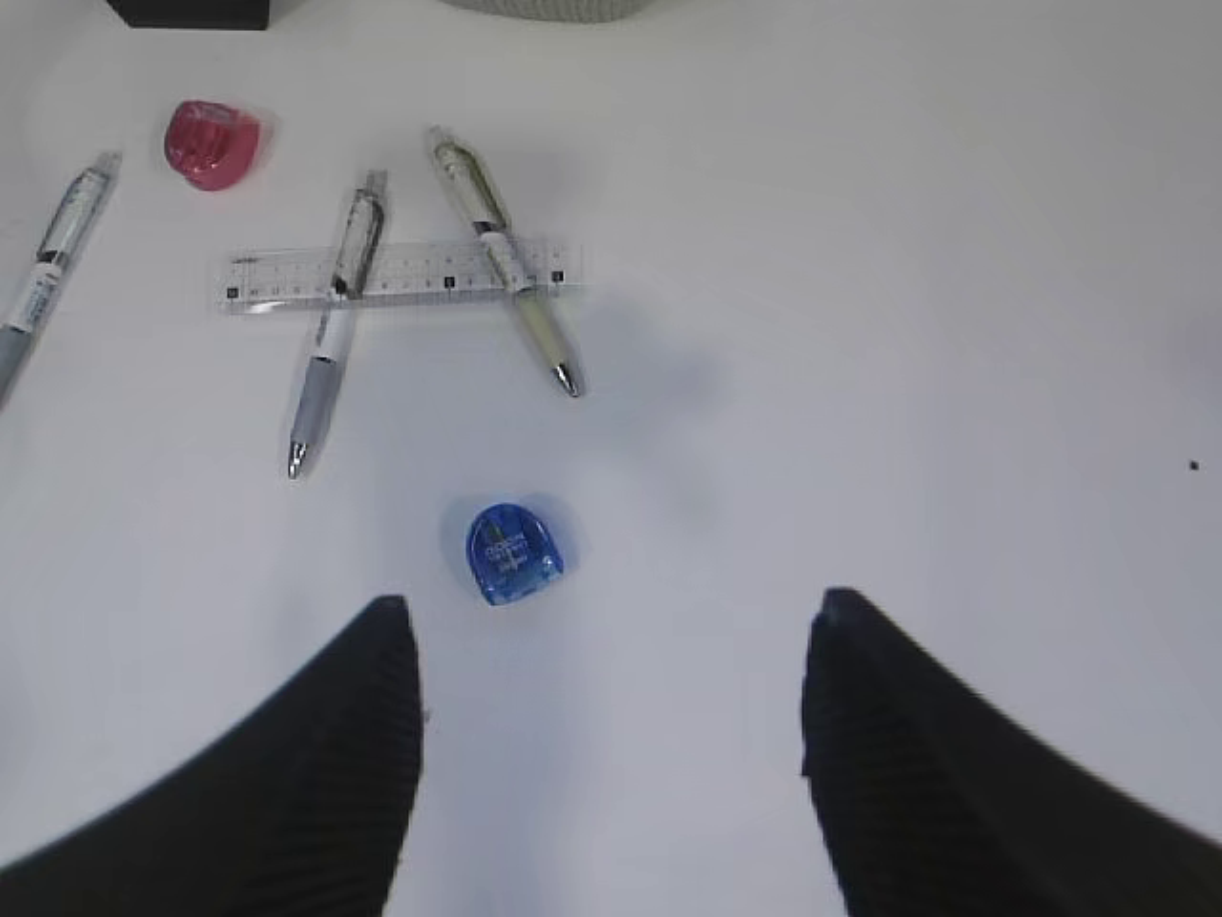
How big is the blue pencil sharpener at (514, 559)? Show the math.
True size ≈ 3.9 cm
Edges: (491, 509), (529, 592)
Size in the image = sqrt((529 - 491)^2 + (592 - 509)^2) = 91 px
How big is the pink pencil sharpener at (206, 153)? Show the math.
True size ≈ 4.1 cm
Edges: (196, 187), (223, 105)
Size in the image = sqrt((223 - 196)^2 + (187 - 105)^2) = 86 px
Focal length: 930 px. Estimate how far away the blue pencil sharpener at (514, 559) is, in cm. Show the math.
Distance from the camera = focal length * true size / size in the image = 930 * 3.9 / 91 = 39.9 cm
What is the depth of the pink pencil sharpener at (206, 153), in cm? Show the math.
Distance from the camera = focal length * true size / size in the image = 930 * 4.1 / 86 = 44.3 cm
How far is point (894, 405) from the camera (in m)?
0.42
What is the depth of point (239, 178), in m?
0.45
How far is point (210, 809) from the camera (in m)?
0.07
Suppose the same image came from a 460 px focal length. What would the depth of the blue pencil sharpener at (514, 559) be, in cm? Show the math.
Distance from the camera = focal length * true size / size in the image = 460 * 3.9 / 91 = 19.7 cm
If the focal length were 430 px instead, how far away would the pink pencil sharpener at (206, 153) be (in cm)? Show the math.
Distance from the camera = focal length * true size / size in the image = 430 * 4.1 / 86 = 20.5 cm
